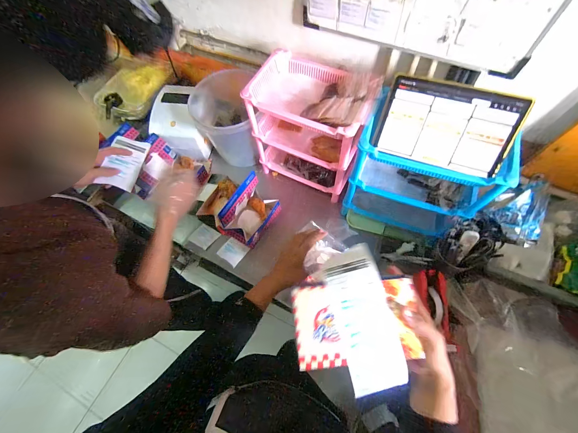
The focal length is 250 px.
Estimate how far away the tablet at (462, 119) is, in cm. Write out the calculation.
Edges: (380, 111), (515, 139)
Actual span ≈ 28.7 cm
Span in the image = √((515 - 380)² + (139 - 111)²) = 138 px
Distance = focal length × actual span / span in the image = 250 × 28.7 / 138 = 52.0 cm
